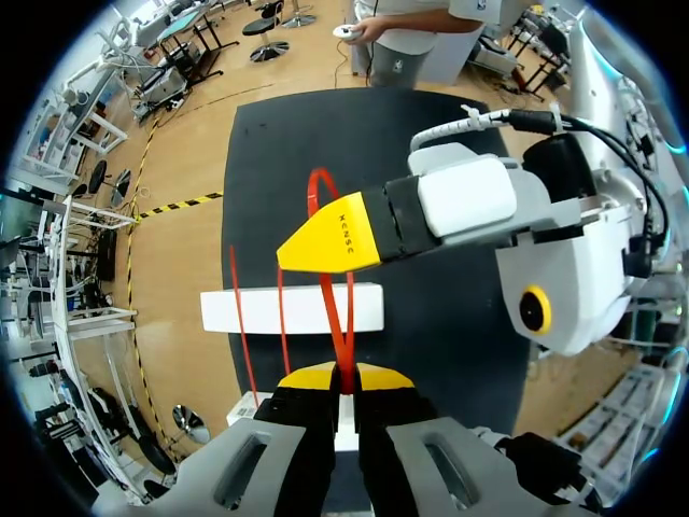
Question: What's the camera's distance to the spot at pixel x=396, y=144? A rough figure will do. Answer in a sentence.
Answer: In camera coordinates, the spot at pixel x=396, y=144 has a depth of 17 inches.

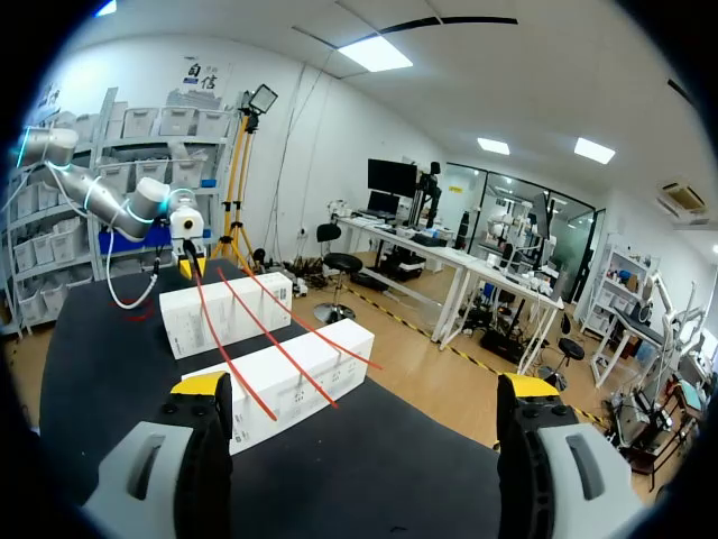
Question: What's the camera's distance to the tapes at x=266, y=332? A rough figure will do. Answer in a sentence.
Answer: In camera coordinates, the tapes at x=266, y=332 has a depth of 12 inches.

